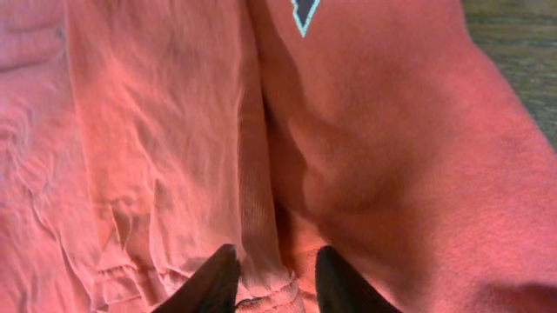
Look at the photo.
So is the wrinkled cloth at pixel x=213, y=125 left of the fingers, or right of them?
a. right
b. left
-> b
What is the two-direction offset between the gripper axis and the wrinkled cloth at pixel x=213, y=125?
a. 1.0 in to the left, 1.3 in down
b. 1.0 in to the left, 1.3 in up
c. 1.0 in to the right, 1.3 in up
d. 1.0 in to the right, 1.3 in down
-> b
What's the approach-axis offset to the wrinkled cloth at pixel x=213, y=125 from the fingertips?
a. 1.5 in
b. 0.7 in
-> a
